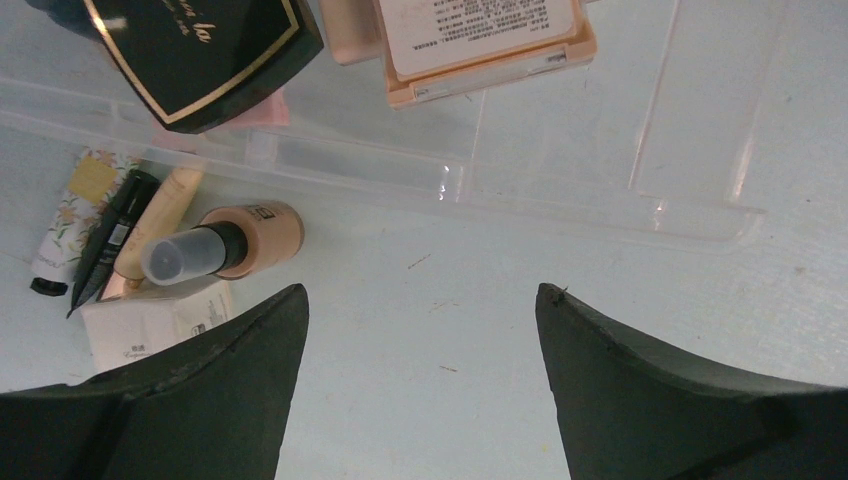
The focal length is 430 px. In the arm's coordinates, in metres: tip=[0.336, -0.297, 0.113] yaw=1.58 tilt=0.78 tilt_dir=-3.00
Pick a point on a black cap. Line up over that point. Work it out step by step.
Black cap: pixel (54, 289)
Where the gripper would land: (447, 253)
Offset right in the picture ≈ -0.242 m
Offset up in the picture ≈ -0.022 m
Picture right, in the arm's axes = (cos(yaw), sin(yaw)) = (cos(1.58), sin(1.58)) = (-0.009, 1.000)
Picture up, in the arm's axes = (-sin(yaw), cos(yaw)) = (-1.000, -0.009)
Move = offset right × picture right + offset up × picture up = -0.242 × (-0.009, 1.000) + (-0.022) × (-1.000, -0.009) = (0.024, -0.242) m
Target = tip + move = (0.336, -0.297) + (0.024, -0.242) = (0.360, -0.539) m
Distance to move = √(0.024² + (-0.242)²) = 0.243 m
Lined up to begin with (within 0.02 m)? 0.243 ≥ 0.02, so no
